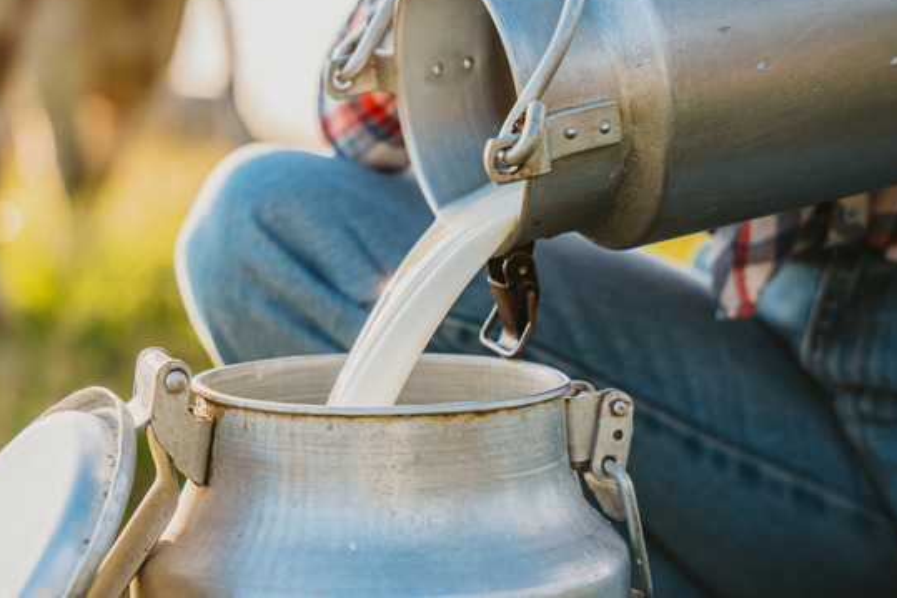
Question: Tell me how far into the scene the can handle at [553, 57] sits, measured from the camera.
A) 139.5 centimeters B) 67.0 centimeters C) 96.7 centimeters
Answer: C

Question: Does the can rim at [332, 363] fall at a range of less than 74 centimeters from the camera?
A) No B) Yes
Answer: A

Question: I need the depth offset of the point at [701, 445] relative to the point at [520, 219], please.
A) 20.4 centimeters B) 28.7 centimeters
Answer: A

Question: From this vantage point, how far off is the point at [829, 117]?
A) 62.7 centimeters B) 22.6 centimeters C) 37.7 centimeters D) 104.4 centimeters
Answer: D

